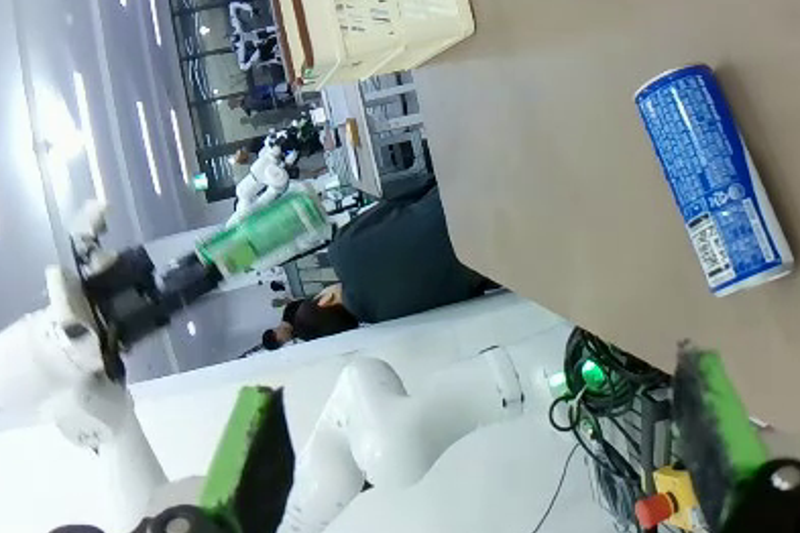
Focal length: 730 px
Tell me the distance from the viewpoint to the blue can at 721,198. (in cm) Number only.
39.9
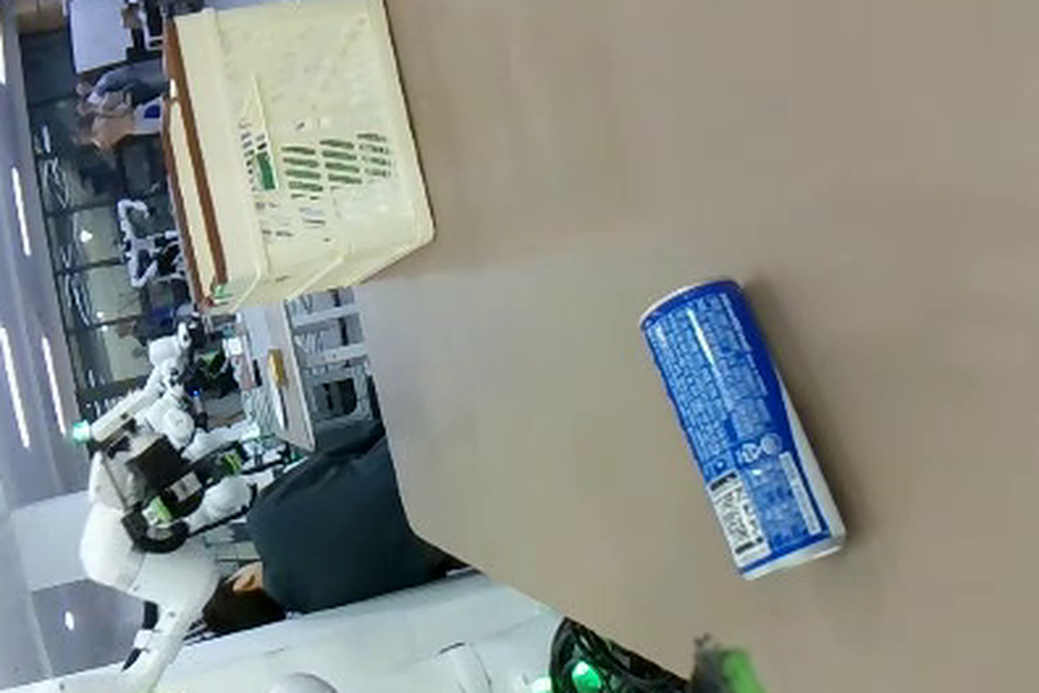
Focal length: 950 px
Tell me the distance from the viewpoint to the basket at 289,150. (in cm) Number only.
81.2
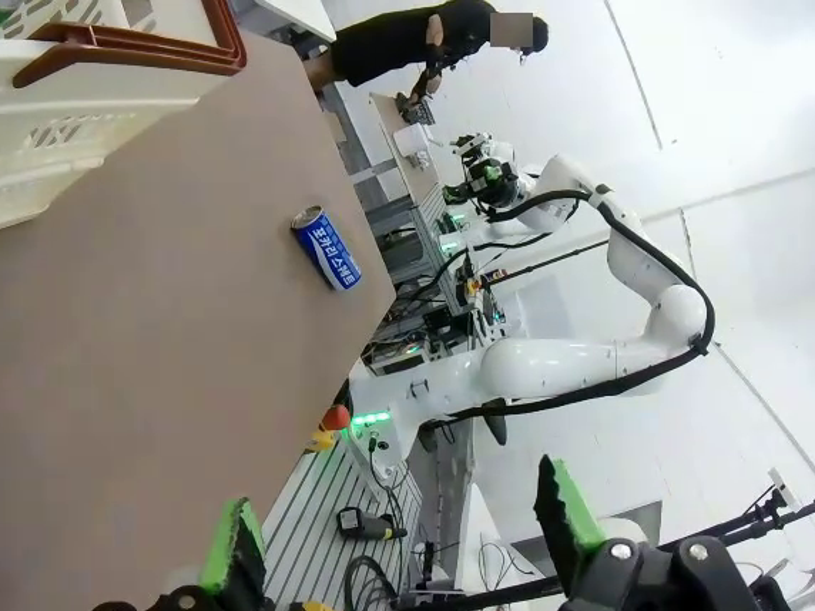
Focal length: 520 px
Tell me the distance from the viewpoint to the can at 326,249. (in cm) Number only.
74.7
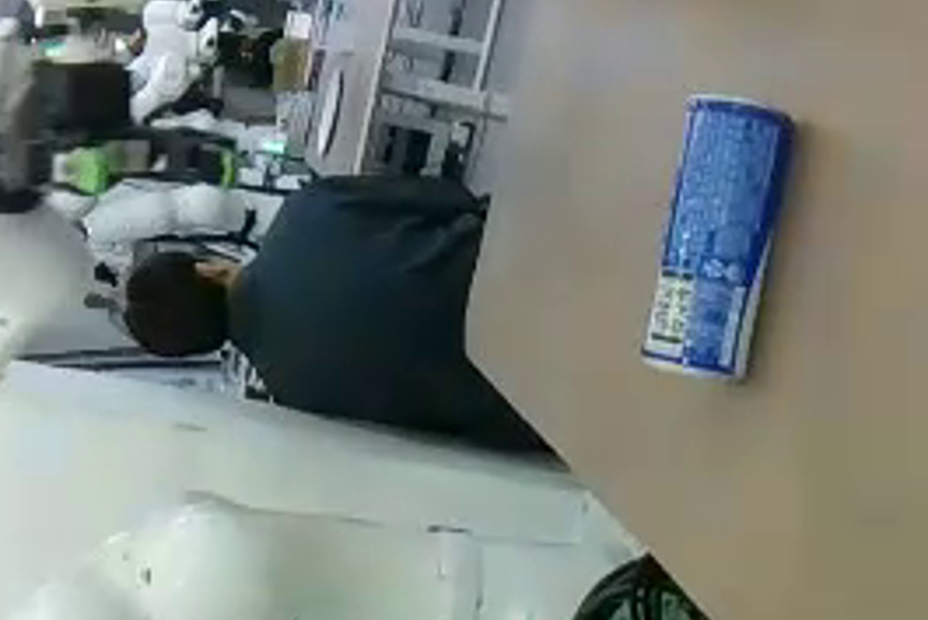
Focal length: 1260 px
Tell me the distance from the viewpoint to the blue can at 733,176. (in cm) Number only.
56.1
